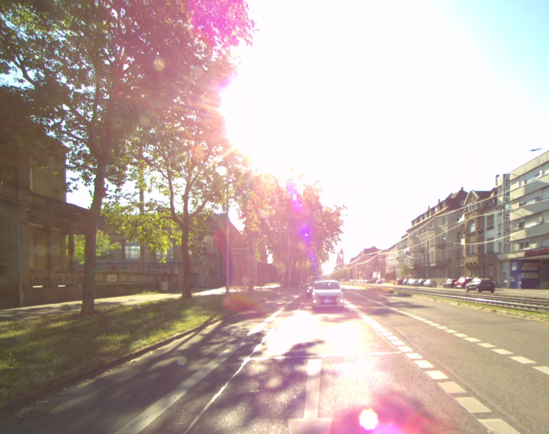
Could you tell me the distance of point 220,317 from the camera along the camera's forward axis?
14.6 m

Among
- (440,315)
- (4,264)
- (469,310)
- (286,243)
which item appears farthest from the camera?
(286,243)

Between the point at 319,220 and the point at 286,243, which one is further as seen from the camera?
the point at 286,243

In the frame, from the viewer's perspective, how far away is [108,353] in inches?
307

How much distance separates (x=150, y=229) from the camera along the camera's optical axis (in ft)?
80.1

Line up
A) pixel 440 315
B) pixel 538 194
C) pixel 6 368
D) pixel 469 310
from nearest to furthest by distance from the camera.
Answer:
pixel 6 368 < pixel 440 315 < pixel 469 310 < pixel 538 194

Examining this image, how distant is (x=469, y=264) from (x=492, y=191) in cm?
1223

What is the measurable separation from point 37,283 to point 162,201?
27.6 feet

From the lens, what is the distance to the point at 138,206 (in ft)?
79.4

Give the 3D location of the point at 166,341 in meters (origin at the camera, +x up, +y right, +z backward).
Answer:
(-3.34, -2.83, -9.43)

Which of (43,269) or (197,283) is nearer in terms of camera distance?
(43,269)

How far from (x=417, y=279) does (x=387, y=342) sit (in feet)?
241

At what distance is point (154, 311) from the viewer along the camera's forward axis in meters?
15.9

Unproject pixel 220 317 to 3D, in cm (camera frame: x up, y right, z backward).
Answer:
(-417, -216, -1452)

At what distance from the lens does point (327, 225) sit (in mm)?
56622

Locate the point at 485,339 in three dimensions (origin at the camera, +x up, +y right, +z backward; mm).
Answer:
(-3007, 5327, -7884)

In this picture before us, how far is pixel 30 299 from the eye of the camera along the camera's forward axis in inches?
723

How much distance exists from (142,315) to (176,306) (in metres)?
3.84

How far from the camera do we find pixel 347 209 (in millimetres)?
55812

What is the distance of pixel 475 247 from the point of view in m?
54.1

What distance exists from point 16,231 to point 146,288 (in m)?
13.3

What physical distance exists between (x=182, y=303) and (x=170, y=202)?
751cm

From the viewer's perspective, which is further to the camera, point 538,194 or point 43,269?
point 538,194
